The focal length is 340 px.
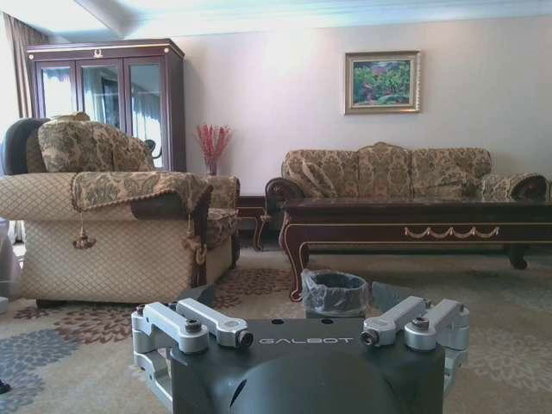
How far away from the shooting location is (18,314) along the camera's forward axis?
160.3cm

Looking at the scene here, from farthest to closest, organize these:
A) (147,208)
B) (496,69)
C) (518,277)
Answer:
(496,69), (518,277), (147,208)

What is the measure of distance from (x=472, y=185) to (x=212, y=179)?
2.403 metres

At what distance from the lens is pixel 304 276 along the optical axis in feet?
3.867

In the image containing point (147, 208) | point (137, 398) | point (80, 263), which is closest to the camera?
point (137, 398)

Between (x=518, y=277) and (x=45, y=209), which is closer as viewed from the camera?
(x=45, y=209)

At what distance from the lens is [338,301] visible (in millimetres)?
1122

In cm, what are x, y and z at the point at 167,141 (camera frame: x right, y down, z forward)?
(-111.9, -71.3, 347.0)

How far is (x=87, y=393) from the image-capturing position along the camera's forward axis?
99.9 cm

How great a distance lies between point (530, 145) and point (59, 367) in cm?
432.8

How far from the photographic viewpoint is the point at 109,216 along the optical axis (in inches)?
58.24

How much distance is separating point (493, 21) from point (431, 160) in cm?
165.0

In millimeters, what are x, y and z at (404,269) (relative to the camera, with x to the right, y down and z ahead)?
(889, 407, 2373)

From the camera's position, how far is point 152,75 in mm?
3446

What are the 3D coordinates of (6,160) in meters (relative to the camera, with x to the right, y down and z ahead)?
(-1.136, -0.213, 1.413)

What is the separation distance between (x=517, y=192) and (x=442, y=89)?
57.41 inches

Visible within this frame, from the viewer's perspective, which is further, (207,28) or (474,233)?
(207,28)

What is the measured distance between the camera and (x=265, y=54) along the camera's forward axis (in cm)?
371.9

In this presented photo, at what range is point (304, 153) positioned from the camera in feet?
11.395

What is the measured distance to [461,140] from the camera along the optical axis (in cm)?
359.5

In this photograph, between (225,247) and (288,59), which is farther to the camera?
(288,59)

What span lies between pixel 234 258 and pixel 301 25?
2719mm

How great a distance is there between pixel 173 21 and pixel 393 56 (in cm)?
244.7
